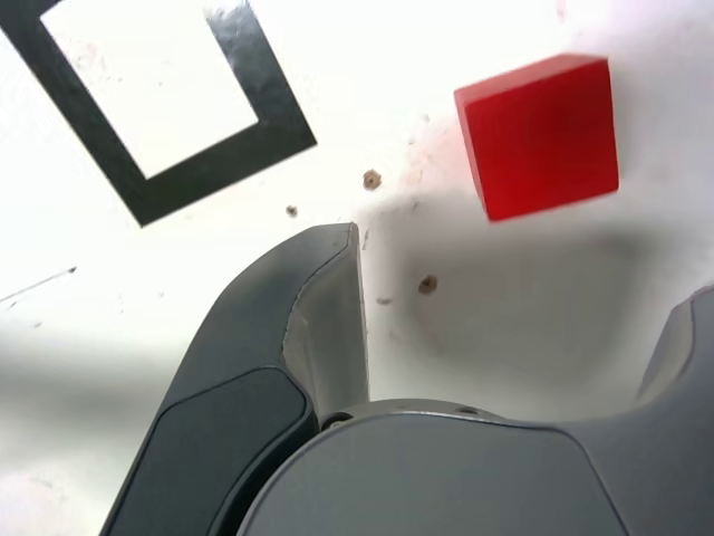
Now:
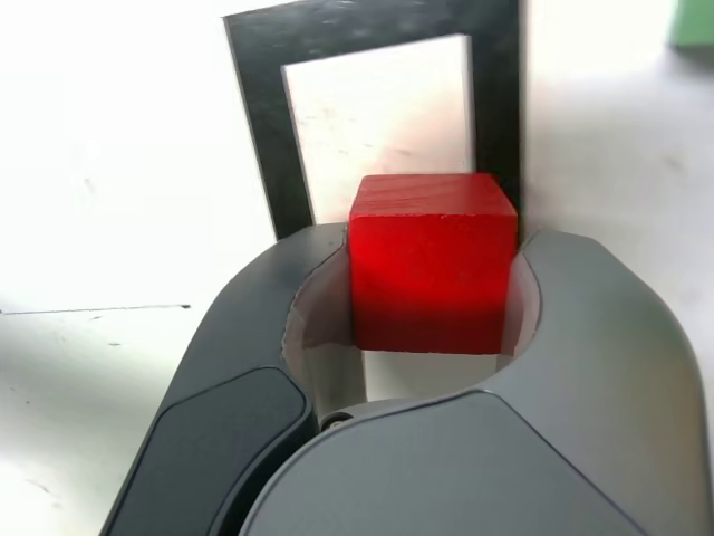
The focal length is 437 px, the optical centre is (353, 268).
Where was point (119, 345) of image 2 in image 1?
[41, 325]
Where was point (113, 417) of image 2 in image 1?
[68, 396]
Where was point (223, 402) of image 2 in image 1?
on the gripper
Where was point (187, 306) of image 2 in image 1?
[73, 269]
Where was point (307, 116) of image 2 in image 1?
[79, 57]
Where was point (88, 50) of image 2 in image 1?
out of view
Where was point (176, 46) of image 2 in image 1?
out of view
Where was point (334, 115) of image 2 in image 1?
[98, 48]
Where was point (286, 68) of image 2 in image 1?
[42, 19]
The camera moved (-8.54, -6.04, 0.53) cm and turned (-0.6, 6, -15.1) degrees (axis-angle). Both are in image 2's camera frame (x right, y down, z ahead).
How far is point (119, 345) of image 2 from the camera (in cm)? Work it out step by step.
In image 1: (41, 325)
Lens distortion: small
With the camera's turn undone = (41, 325) rotated by (0.6, -6, 15.1) degrees = (-37, 228)
Shift in x = -37 - 119 = -156 px
Pixels from centre = -37 - 353 = -390 px
Depth = (focal length * move right - pixels from centre * move ahead) / shift = (437 * (-8.54) - (-390) * 0.53) / (-156) = (-3731.98 - (-206.7)) / (-156) = -3525.28 / (-156) = 22.6 cm
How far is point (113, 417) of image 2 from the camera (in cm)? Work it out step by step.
In image 1: (68, 396)
Lens distortion: small
With the camera's turn undone = (68, 396) rotated by (0.6, -6, 15.1) degrees = (-27, 310)
Shift in x = -27 - 113 = -140 px
Pixels from centre = -27 - 353 = -380 px
Depth = (focal length * move right - pixels from centre * move ahead) / shift = (437 * (-8.54) - (-380) * 0.53) / (-140) = (-3731.98 - (-201.4)) / (-140) = -3530.58 / (-140) = 25.2 cm
